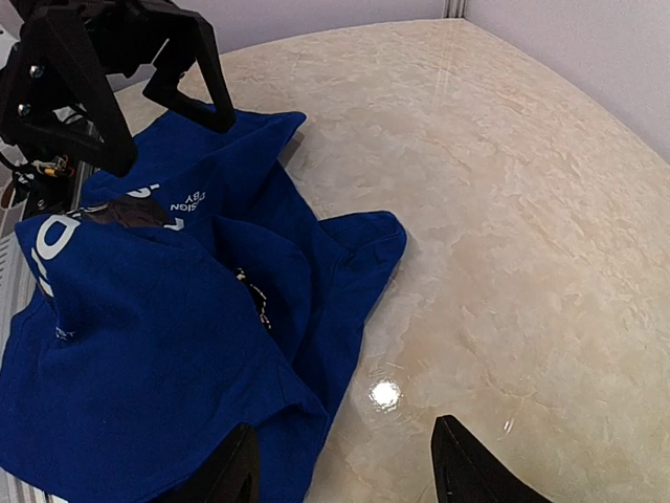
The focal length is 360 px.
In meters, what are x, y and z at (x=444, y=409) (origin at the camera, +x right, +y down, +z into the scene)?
(0.066, 0.096, 0.198)

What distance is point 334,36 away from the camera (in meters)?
0.533

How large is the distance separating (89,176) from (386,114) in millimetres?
347

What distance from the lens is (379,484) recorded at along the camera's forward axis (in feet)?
0.570

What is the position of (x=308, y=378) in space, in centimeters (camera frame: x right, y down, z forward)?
(-1.8, 7.6, 20.6)

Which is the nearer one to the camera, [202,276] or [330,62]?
[202,276]

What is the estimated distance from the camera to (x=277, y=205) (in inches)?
11.19

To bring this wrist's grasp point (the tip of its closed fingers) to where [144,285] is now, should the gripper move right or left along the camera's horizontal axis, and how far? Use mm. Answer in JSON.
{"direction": "left", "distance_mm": 90}

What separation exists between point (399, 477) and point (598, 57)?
0.628 meters

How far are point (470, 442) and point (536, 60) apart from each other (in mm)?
694

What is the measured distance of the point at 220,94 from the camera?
0.663 ft

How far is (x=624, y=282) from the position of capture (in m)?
0.245

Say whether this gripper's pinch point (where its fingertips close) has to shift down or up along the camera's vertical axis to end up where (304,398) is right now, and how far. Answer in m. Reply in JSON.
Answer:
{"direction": "down", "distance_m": 0.019}

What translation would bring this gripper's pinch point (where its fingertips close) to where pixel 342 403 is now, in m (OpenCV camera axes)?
(0.002, 0.039, 0.110)

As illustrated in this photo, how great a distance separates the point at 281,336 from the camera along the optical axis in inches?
8.44

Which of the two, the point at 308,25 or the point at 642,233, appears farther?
the point at 308,25

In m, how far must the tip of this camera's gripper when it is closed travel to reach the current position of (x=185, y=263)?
0.107

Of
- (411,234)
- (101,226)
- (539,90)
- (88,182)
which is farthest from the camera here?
(539,90)

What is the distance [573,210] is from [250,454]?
34.0 cm

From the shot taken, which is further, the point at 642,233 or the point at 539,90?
the point at 539,90

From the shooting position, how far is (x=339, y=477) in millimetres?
177

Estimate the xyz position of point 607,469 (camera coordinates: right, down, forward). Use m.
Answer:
(0.182, 0.147, 0.161)

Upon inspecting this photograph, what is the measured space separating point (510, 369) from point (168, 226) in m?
0.261

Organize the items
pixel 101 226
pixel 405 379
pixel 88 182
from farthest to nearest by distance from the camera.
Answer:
1. pixel 88 182
2. pixel 405 379
3. pixel 101 226

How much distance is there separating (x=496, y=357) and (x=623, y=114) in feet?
1.601

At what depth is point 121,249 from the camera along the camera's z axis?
0.147 metres

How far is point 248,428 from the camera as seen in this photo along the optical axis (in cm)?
9.1
